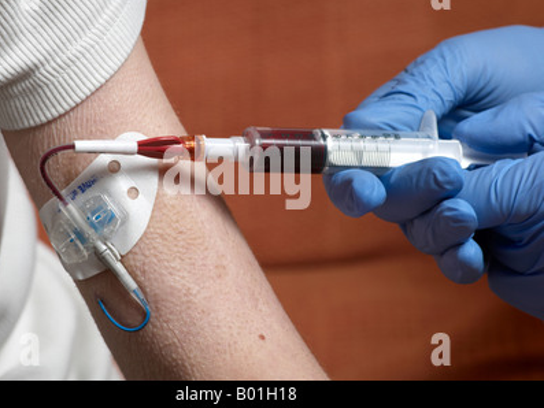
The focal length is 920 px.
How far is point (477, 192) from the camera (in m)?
0.39
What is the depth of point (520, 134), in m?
0.40
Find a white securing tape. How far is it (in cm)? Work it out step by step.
Pixel: (104, 206)
Edges: (65, 269), (144, 136)
Size in the image = sqrt((144 - 65)^2 + (269 - 136)^2) = 155 px
Actual size ≈ 6.0 cm
Distance = focal length * actual size / size in the image = 920 * 6.0 / 155 = 35.6 cm
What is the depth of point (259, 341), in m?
0.36
